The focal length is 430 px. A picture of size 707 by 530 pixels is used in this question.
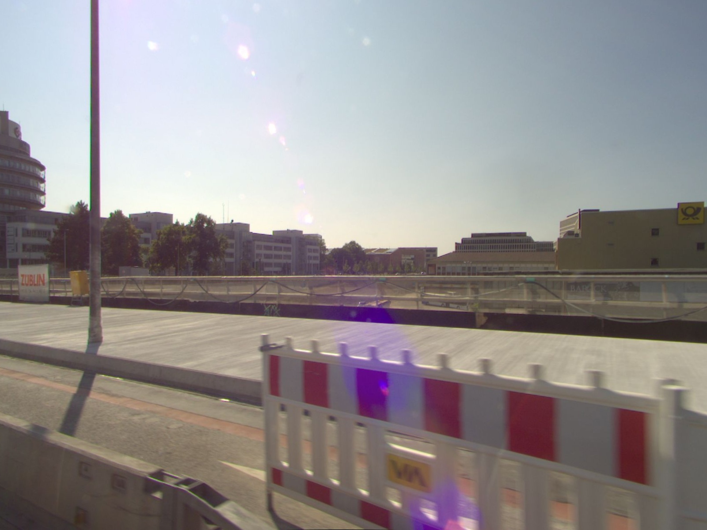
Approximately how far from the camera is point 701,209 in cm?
7383

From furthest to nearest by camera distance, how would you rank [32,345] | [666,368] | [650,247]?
1. [650,247]
2. [32,345]
3. [666,368]

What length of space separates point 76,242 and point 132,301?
68945mm

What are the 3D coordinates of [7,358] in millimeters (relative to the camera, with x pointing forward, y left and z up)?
(8328, 6860, -1780)

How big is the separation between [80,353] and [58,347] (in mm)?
771

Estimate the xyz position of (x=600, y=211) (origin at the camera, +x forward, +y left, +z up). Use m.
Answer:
(79.97, -44.43, 9.14)

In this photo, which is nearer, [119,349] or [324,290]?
[119,349]

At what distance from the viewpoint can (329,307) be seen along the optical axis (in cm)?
1206

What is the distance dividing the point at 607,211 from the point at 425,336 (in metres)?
84.2

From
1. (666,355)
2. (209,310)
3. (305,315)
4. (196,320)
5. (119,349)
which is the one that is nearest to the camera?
(666,355)

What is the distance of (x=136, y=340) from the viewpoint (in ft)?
28.2

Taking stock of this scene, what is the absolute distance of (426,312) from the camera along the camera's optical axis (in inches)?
416

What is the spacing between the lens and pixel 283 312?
1291cm

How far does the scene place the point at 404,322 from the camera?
35.7 ft

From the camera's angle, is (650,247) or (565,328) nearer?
(565,328)

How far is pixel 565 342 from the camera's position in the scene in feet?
25.5

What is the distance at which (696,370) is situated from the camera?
5780mm

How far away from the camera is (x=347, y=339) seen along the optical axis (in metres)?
8.38

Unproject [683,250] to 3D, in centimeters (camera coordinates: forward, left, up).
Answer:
(7500, -5549, 228)

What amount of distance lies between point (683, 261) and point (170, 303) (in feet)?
283

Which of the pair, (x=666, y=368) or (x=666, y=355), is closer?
(x=666, y=368)

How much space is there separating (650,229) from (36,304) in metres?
87.9

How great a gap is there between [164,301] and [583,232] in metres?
81.9
